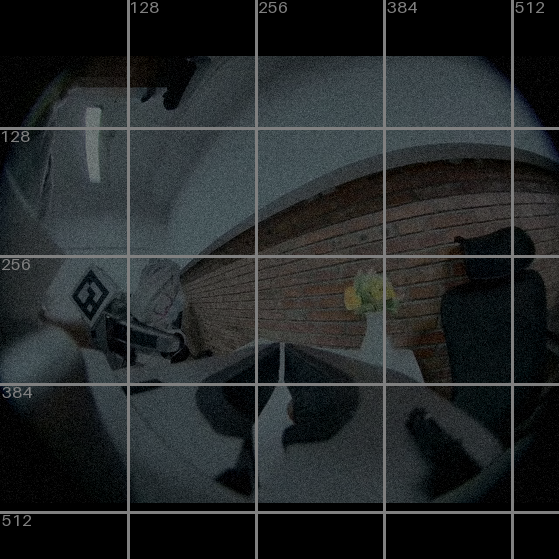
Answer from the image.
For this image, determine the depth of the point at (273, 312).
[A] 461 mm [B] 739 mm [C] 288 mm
B
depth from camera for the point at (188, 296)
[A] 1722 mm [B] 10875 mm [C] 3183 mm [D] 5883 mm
A
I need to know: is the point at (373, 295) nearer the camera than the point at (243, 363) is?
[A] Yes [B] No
B
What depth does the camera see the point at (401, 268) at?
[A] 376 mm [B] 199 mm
A
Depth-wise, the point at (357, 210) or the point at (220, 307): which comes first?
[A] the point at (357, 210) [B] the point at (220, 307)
A
